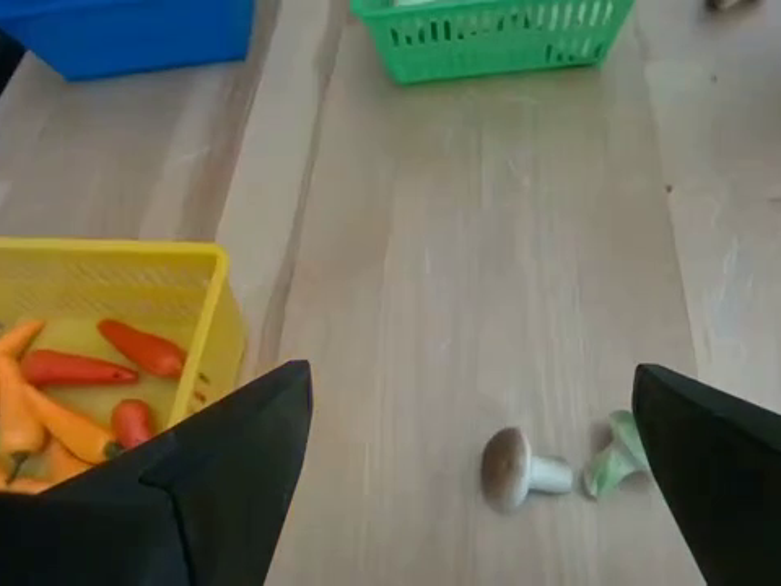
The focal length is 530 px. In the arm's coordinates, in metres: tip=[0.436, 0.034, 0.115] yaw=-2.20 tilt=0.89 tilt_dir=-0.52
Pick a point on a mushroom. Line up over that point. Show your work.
Mushroom: at (519, 466)
Spot straight below the gripper: (490, 478)
Gap right in the picture ≈ 0.011 m
Gap up in the picture ≈ 0.003 m
Picture right, in the arm's axes = (cos(yaw), sin(yaw)) = (cos(-2.20), sin(-2.20)) = (-0.589, -0.808)
Picture up, in the arm's axes = (-sin(yaw), cos(yaw)) = (0.808, -0.589)
Move = gap right · picture right + gap up · picture up = 0.011 · (-0.589, -0.808) + 0.003 · (0.808, -0.589) = (-0.004, -0.011) m
Goal = tip + move = (0.436, 0.034) + (-0.004, -0.011) = (0.432, 0.023) m
Distance to move = √((-0.004)² + (-0.011)²) = 0.012 m
Lined up already (within 0.02 m)? 0.012 < 0.02, so yes
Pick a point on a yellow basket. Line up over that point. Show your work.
Yellow basket: at (67, 279)
Spot straight below the gripper: (490, 478)
Gap right in the picture ≈ -0.182 m
Gap up in the picture ≈ 0.083 m
Picture right, in the arm's axes = (cos(yaw), sin(yaw)) = (cos(-2.20), sin(-2.20)) = (-0.589, -0.808)
Picture up, in the arm's axes = (-sin(yaw), cos(yaw)) = (0.808, -0.589)
Move = gap right · picture right + gap up · picture up = -0.182 · (-0.589, -0.808) + 0.083 · (0.808, -0.589) = (0.174, 0.098) m
Goal = tip + move = (0.436, 0.034) + (0.174, 0.098) = (0.610, 0.132) m
Distance to move = √(0.174² + 0.098²) = 0.200 m
Lined up already (within 0.02 m)? 0.200 ≥ 0.02, so no
